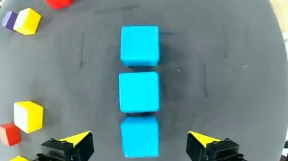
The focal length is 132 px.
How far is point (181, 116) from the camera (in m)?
0.130
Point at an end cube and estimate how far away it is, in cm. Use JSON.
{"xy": [139, 137], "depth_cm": 10.1}
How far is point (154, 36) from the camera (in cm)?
10.1
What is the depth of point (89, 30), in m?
0.131
